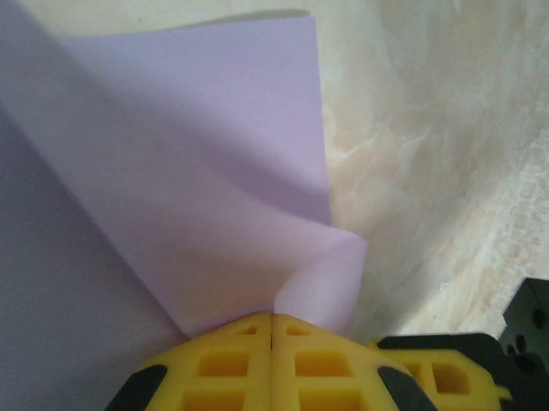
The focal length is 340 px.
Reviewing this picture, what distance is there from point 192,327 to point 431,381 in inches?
3.04

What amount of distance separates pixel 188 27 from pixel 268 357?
6.8 cm

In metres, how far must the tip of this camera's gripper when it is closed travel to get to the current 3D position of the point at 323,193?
0.04

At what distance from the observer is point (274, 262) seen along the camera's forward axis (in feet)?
0.32

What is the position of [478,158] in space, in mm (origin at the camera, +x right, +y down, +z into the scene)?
(117, -28, 187)

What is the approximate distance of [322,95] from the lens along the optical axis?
0.09 m

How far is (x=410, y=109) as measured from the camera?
12.7 cm

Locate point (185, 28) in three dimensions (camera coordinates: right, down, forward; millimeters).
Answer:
(-16, -35, 65)

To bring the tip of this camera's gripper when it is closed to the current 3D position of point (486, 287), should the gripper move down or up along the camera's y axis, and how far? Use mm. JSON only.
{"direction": "down", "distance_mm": 29}

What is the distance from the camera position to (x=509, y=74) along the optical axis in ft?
0.62

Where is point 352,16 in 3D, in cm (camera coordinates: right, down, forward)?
(2.4, -5.4, 9.5)

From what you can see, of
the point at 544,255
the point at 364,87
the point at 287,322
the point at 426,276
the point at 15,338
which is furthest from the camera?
the point at 544,255

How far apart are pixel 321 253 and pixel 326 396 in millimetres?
55

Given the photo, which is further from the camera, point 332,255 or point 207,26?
point 332,255

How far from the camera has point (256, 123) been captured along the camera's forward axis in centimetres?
8.2

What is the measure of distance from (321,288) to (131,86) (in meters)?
0.09

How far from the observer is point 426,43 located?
0.405 ft

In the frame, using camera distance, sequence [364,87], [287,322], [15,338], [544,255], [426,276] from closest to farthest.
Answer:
[15,338], [287,322], [364,87], [426,276], [544,255]

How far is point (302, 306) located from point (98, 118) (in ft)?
0.27

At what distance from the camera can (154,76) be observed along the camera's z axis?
0.208ft

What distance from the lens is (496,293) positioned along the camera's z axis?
29.4 cm

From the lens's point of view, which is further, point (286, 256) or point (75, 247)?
point (286, 256)

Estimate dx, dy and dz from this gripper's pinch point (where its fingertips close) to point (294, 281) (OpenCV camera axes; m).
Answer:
(0.007, -0.012, 0.011)

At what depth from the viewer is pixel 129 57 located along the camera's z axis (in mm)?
60

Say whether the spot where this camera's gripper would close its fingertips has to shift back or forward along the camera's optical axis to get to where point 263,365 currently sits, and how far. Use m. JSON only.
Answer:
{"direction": "back", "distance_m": 0.028}

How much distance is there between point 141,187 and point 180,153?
1.1 centimetres

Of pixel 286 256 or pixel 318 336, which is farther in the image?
pixel 286 256
